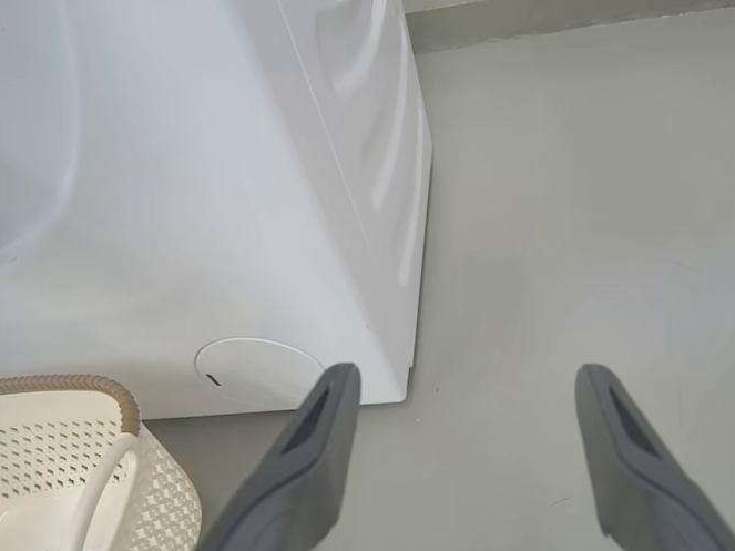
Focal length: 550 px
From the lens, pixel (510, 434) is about 16.2 inches away.
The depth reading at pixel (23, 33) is 10.7 inches.
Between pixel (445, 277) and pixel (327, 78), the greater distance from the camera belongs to pixel (445, 277).
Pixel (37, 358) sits 17.8 inches from the camera.
